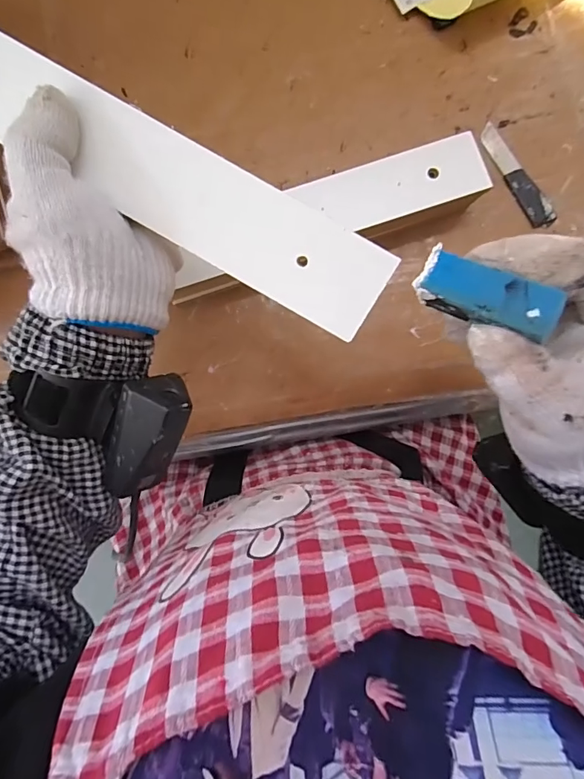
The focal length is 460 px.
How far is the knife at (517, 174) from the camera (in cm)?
41.5
